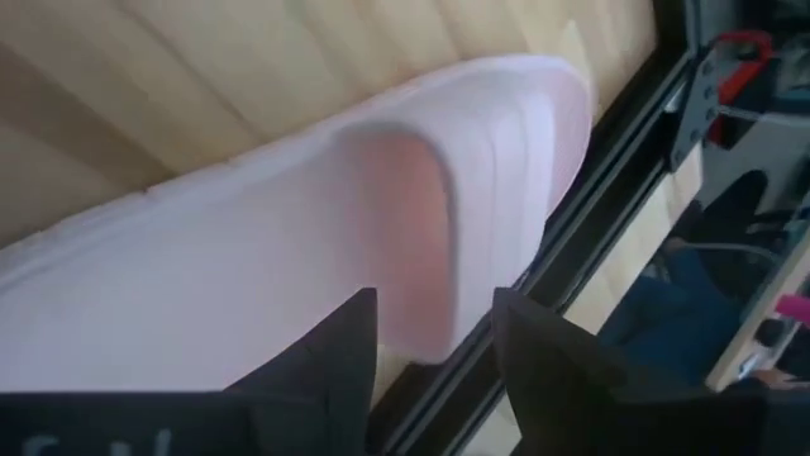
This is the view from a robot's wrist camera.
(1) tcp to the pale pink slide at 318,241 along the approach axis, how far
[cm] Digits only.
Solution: 5.9
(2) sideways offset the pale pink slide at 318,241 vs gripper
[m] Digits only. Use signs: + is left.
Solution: 0.044
